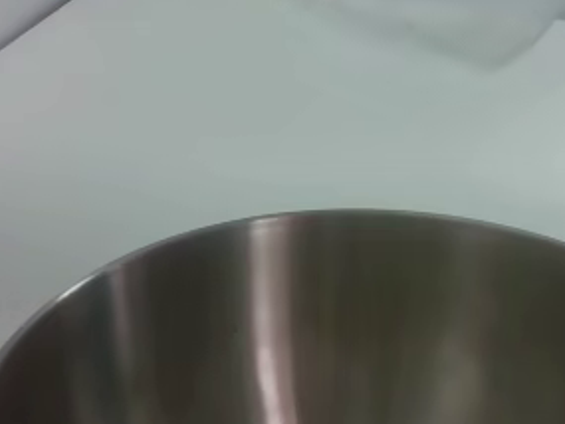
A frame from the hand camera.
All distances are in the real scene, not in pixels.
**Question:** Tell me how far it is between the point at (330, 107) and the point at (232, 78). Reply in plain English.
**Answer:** My estimate is 6.6 centimeters.

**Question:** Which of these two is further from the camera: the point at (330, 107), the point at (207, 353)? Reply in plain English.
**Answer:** Probably the point at (330, 107).

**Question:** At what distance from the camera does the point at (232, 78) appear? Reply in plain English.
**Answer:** It's roughly 69.7 centimeters from the lens.

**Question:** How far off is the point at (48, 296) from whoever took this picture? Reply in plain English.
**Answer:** 50.3 centimeters or so.

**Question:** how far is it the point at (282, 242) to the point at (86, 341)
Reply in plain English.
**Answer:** 8.1 centimeters

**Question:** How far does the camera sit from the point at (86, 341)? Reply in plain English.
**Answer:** Somewhere near 34.5 centimeters.

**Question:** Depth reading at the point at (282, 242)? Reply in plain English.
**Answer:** Approximately 39.6 centimeters.

